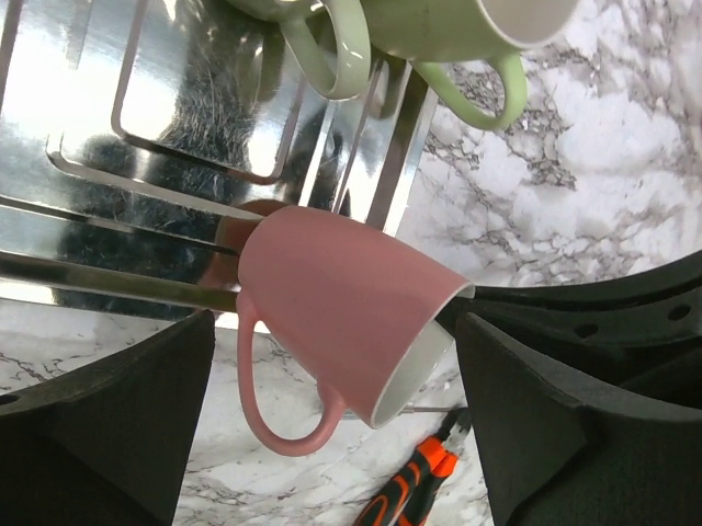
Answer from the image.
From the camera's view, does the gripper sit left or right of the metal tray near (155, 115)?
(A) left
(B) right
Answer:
B
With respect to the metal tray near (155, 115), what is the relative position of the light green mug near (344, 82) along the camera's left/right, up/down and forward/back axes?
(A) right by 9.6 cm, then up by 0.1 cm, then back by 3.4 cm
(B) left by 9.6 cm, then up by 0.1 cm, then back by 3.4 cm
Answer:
A
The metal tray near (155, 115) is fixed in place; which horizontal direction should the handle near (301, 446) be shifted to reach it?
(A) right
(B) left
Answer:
B
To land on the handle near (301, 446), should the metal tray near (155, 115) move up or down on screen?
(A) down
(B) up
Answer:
A
